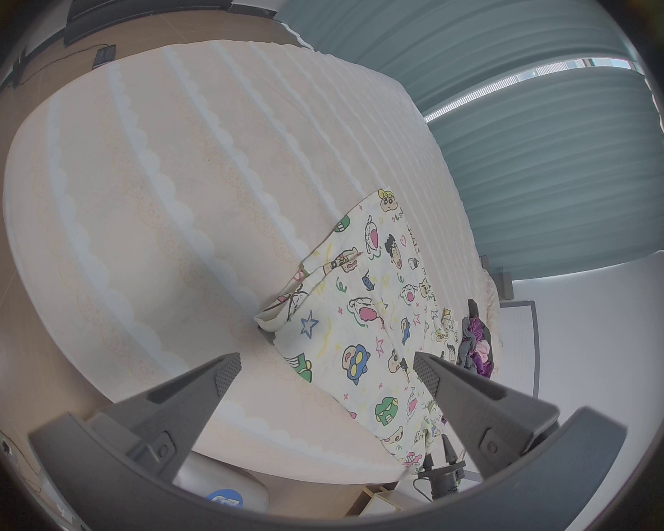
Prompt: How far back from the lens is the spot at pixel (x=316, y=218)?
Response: 211 millimeters.

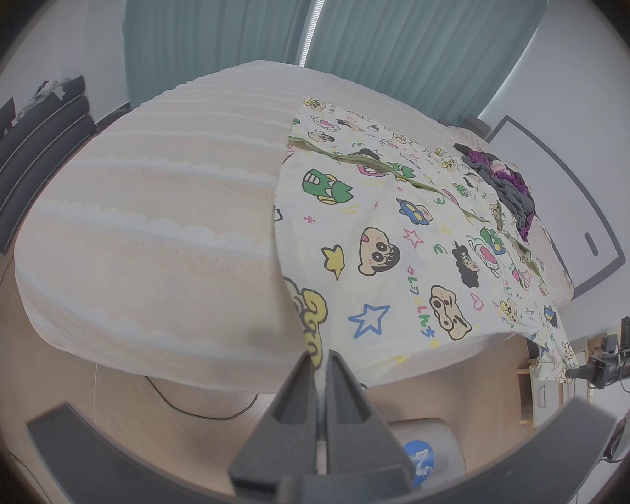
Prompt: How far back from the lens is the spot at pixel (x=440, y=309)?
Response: 121 millimeters.

